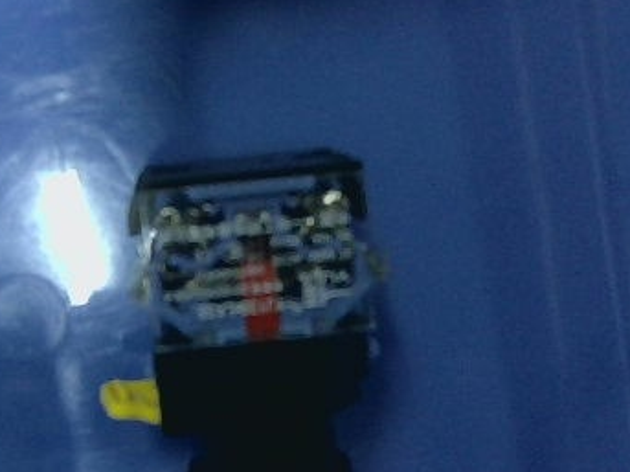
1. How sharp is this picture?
It is blurry, so the fine markings can't be read.
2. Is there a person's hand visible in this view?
No, there is no hand in view.
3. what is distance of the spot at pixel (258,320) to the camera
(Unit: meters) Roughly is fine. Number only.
0.12
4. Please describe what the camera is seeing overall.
A device with a clear casing and a black base sits against a blue, partly shiny surface. A red strip and pale markings show on the clear part, and a small yellow piece sticks out from the left side of the base.
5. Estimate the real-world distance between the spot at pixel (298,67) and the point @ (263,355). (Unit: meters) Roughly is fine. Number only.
0.05
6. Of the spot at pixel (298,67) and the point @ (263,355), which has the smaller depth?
point @ (263,355)
